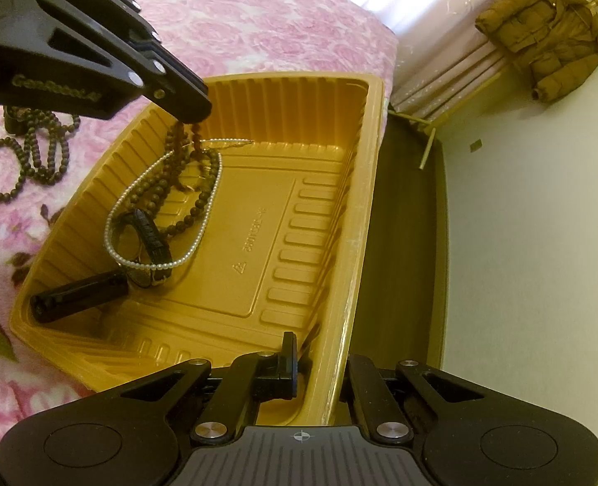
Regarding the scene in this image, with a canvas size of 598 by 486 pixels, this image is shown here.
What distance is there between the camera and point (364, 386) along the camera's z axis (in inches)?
2.94

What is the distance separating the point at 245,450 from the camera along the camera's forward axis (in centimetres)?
4.5

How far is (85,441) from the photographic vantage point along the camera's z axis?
1.60 inches

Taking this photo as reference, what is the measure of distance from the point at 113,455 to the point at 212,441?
20 millimetres

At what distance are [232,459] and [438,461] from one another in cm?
3.6

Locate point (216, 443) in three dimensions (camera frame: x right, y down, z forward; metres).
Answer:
(-0.016, 0.037, 0.047)

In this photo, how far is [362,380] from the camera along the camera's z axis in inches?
3.08

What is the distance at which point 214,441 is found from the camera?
0.158 feet

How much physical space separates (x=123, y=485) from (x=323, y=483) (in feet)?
0.11

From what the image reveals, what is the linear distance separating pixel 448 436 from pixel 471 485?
1.4 centimetres

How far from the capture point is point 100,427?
0.05 meters

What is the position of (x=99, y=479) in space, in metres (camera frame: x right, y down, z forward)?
(-0.034, 0.039, 0.033)

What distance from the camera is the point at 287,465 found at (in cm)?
4.2

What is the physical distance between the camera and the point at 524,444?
0.04m

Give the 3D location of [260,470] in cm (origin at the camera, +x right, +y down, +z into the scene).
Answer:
(-0.6, 3.7, 4.1)

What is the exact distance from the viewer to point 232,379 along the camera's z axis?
7.7cm

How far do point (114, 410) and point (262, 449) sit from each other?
0.119ft
